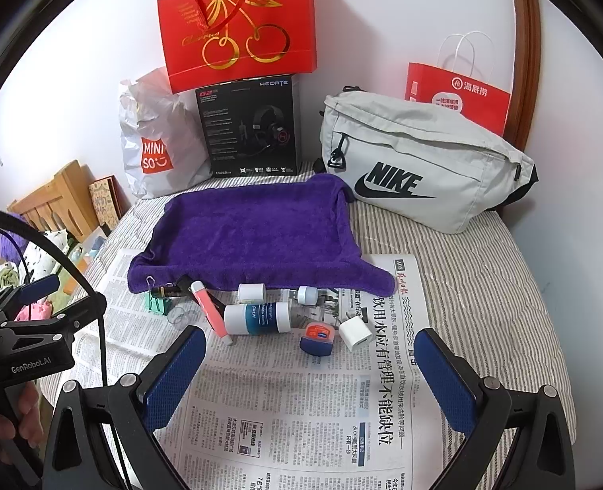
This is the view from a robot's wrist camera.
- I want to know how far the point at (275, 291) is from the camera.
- approx. 32.2 centimetres
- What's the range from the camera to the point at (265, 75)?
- approx. 38.5 centimetres
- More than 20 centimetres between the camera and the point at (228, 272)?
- yes
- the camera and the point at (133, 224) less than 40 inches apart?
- yes
